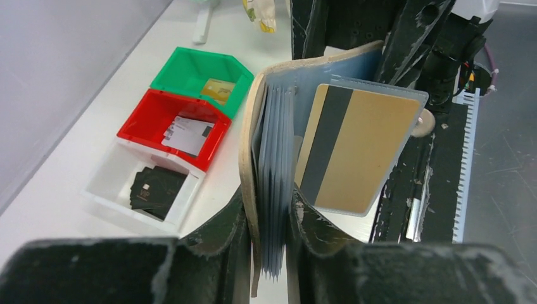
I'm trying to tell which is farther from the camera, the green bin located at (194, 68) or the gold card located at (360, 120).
green bin

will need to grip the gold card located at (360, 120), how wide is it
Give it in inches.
2

